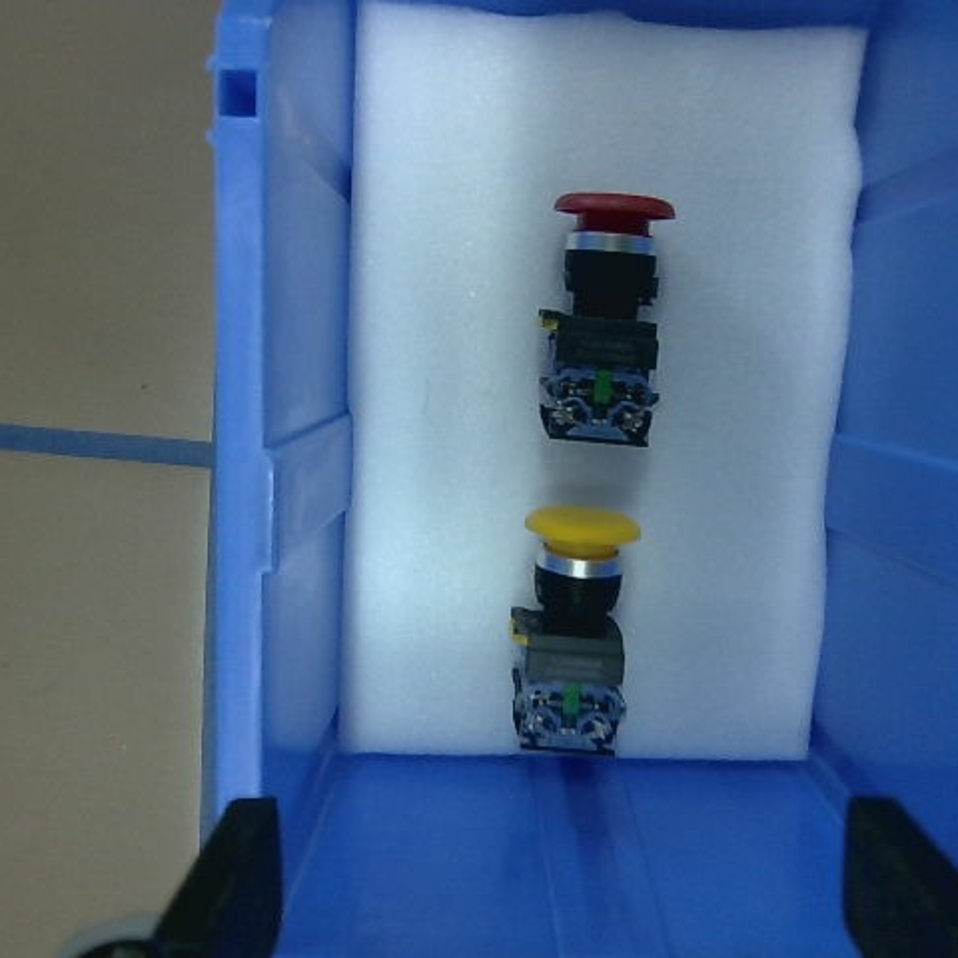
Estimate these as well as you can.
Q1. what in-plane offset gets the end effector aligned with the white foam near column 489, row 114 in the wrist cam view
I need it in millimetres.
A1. Move the gripper 17 mm to the left and 163 mm up.

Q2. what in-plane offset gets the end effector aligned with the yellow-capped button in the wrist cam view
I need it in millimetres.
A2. Move the gripper 11 mm to the right and 27 mm up.

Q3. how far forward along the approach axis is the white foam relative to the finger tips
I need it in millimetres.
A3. Still 168 mm.

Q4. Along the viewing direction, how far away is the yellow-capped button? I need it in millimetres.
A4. I'd say 294 mm.

